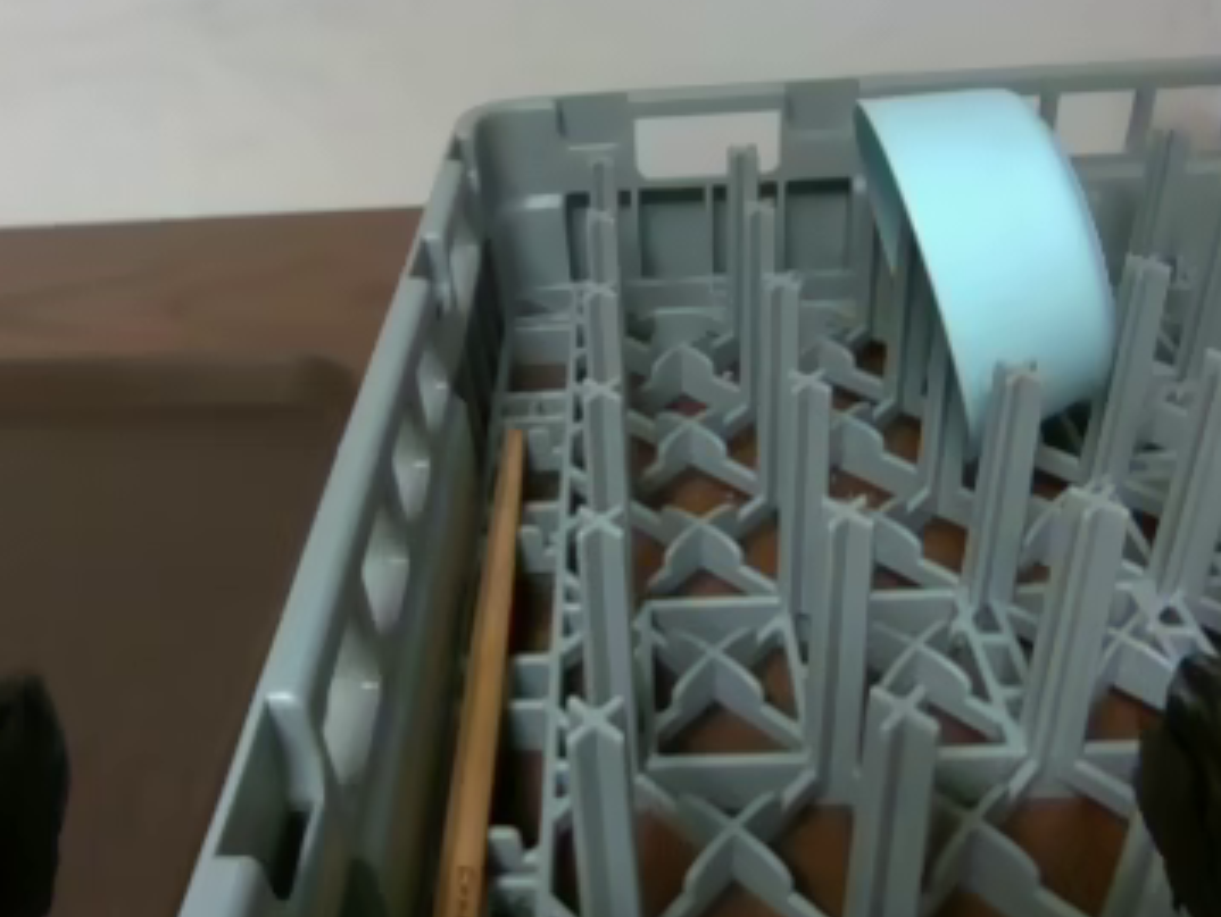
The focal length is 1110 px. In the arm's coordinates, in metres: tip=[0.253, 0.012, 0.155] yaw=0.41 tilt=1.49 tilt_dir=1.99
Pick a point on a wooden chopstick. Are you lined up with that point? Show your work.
Wooden chopstick: at (489, 703)
Where the gripper would land if it went straight down: below the image
Gap right in the image ≈ -0.040 m
Gap up in the image ≈ 0.142 m
Image right, in the arm's axes = (cos(yaw), sin(yaw)) = (cos(0.41), sin(0.41)) = (0.917, 0.399)
Image up, in the arm's axes = (-sin(yaw), cos(yaw)) = (-0.399, 0.917)
Move = gap right × image right + gap up × image up = -0.040 × (0.917, 0.399) + 0.142 × (-0.399, 0.917) = (-0.093, 0.114) m
Target = tip + move = (0.253, 0.012) + (-0.093, 0.114) = (0.160, 0.126) m
Length of the move = √((-0.093)² + 0.114²) = 0.147 m
Lined up (within 0.02 m)? 0.147 ≥ 0.02, so no
